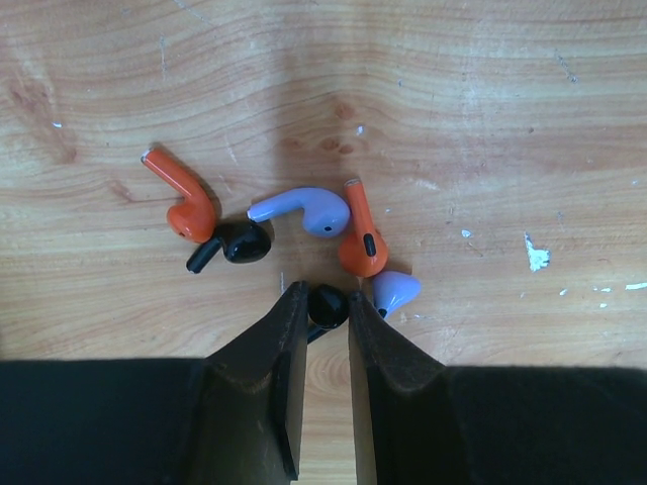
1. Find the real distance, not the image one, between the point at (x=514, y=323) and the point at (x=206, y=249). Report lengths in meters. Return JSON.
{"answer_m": 0.121}
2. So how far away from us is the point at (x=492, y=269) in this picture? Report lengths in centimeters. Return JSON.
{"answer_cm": 14.2}
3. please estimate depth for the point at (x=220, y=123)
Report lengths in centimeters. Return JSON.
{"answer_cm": 11.8}
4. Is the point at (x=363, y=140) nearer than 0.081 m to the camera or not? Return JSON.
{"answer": false}
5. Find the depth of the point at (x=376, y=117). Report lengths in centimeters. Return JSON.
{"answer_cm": 11.5}
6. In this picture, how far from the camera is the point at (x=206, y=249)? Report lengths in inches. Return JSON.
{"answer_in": 5.3}
